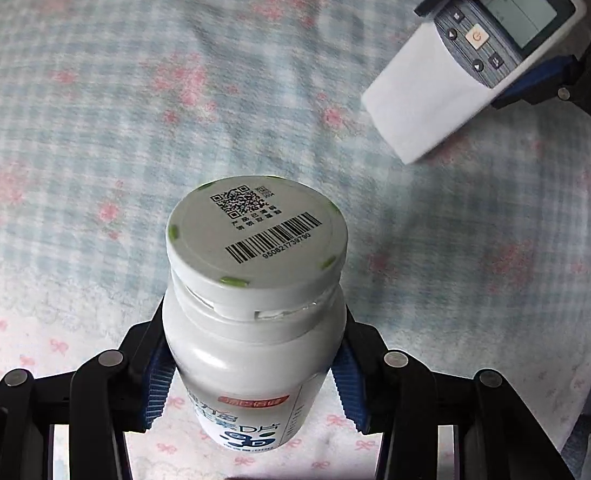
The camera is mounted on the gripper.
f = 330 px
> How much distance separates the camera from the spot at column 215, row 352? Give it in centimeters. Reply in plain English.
The estimated depth of the spot at column 215, row 352 from the camera is 8 centimeters.
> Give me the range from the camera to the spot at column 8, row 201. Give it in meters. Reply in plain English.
In camera coordinates, the spot at column 8, row 201 has a depth of 0.19 meters.
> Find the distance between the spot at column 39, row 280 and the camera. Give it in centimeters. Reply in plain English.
The distance from the camera to the spot at column 39, row 280 is 19 centimeters.
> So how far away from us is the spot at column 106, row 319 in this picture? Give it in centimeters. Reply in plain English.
The spot at column 106, row 319 is at a depth of 20 centimeters.
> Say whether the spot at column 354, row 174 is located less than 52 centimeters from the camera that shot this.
yes
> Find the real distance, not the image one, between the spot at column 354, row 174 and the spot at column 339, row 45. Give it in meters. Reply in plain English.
The real-world distance between the spot at column 354, row 174 and the spot at column 339, row 45 is approximately 0.10 meters.
